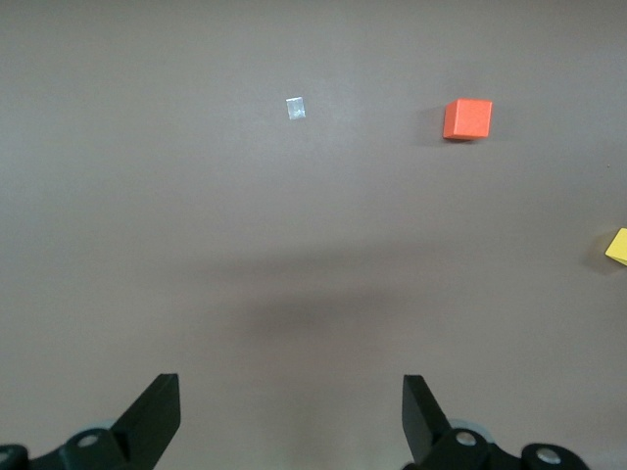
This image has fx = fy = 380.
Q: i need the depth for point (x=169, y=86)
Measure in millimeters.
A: 555 mm
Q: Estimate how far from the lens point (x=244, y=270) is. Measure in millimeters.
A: 608 mm
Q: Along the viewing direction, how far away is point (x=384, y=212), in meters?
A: 0.594 m
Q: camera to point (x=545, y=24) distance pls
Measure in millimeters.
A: 545 mm
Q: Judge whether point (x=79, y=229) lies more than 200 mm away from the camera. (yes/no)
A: Yes
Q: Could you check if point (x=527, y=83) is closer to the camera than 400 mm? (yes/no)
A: No
